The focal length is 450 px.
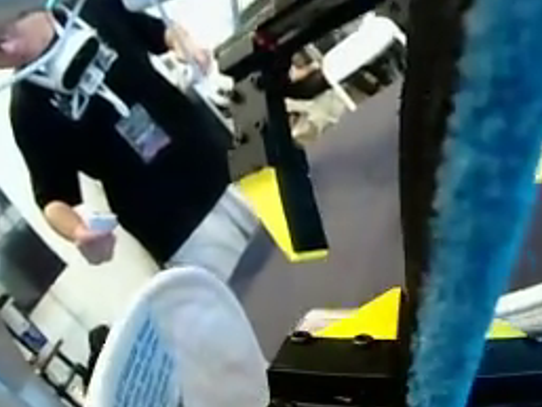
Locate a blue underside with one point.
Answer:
[530, 13]

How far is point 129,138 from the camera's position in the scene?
106.0 centimetres

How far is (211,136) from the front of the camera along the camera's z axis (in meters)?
1.140

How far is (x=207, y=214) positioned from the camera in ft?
3.627

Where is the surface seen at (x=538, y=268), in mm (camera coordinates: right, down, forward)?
(145, 42, 215)

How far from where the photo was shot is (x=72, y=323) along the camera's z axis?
2.642 m

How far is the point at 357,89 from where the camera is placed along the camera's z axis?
2.396m

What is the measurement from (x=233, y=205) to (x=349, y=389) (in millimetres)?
1021

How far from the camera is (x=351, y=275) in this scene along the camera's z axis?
0.383 metres

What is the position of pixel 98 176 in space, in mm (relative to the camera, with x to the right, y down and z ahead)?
(-452, -51, 1089)

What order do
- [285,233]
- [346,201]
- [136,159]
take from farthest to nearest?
[136,159] > [346,201] > [285,233]

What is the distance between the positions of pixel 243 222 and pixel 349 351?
1002 millimetres

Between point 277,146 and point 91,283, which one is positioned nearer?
point 277,146

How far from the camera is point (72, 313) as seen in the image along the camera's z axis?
2.647m

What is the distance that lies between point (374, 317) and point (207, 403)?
0.178 ft

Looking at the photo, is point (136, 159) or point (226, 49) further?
point (136, 159)

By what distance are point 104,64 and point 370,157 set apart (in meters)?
0.761

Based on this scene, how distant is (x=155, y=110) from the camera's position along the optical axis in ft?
3.544
